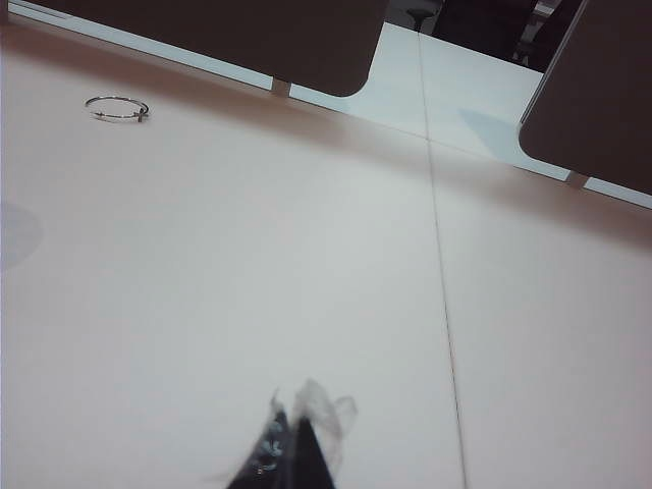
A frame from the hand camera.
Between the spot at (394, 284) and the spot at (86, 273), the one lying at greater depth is the spot at (394, 284).
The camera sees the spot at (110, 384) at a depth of 227 millimetres.
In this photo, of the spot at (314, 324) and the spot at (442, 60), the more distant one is the spot at (442, 60).
